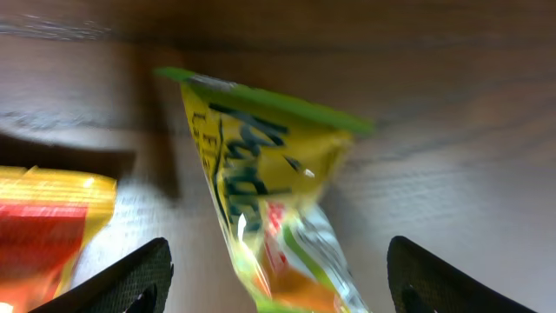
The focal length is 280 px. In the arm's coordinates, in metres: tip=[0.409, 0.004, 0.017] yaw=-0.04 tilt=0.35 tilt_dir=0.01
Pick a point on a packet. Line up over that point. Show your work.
Packet: pixel (273, 139)
Where the gripper would land: (271, 252)
Gap right in the picture ≈ -0.001 m
Gap up in the picture ≈ 0.043 m
Picture right, in the arm's axes = (cos(yaw), sin(yaw)) = (cos(-0.04), sin(-0.04)) = (0.999, -0.040)
Picture up, in the arm's axes = (-sin(yaw), cos(yaw)) = (0.040, 0.999)
Move = gap right × picture right + gap up × picture up = -0.001 × (0.999, -0.040) + 0.043 × (0.040, 0.999) = (0.001, 0.043) m
Target = tip + move = (0.409, 0.004) + (0.001, 0.043) = (0.410, 0.047) m
Length of the move = √(0.001² + 0.043²) = 0.043 m
Lined up before the move (within 0.02 m)? 0.043 ≥ 0.02, so no
